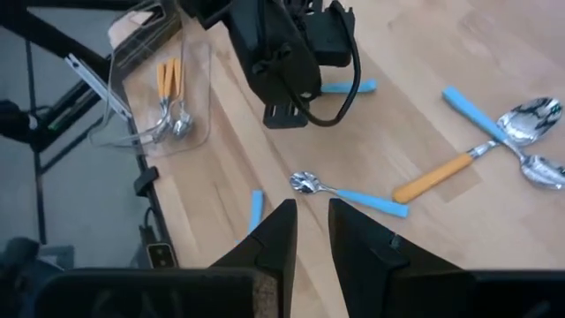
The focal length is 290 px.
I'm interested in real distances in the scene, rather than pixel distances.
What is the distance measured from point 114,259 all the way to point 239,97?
1.611 metres

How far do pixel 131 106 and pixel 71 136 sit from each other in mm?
2020

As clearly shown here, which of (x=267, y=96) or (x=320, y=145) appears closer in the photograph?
(x=267, y=96)

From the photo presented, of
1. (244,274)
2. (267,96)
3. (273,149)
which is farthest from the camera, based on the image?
(273,149)

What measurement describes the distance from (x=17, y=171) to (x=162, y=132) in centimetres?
271.2

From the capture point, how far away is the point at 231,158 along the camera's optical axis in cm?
46.2

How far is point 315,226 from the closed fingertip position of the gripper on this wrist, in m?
0.281

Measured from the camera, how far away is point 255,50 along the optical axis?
8.34 inches

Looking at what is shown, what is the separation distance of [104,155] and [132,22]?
1626 millimetres

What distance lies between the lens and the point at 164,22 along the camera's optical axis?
57.1 centimetres

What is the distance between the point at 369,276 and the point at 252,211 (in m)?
0.359

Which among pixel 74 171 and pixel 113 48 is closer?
pixel 113 48

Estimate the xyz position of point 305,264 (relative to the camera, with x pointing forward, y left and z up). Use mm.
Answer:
(372, -29, -135)

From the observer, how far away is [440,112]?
353mm

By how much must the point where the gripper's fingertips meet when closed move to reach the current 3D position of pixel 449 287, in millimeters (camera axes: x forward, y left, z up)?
(-69, -13, 1)

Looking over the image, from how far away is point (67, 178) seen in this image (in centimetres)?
203.3

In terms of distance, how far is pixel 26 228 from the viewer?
2.089 m

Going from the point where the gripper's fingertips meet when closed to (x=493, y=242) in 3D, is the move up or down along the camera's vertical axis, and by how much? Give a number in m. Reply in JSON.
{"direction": "down", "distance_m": 0.067}

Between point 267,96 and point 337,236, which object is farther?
point 267,96

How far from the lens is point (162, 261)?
1.405 feet

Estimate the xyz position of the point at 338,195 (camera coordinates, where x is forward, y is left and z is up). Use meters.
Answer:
(0.375, -0.072, -0.045)

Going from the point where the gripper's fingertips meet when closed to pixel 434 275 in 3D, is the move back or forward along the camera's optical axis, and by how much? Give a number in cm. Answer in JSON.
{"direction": "back", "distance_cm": 6.5}

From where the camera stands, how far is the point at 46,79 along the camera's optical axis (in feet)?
8.046

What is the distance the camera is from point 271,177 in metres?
0.425

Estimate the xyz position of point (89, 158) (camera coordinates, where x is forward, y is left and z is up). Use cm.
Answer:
(198.4, 136.3, 1.9)

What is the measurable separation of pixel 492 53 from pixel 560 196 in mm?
180

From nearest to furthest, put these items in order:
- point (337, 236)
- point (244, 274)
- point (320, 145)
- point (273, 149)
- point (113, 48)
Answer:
point (244, 274) < point (337, 236) < point (320, 145) < point (273, 149) < point (113, 48)
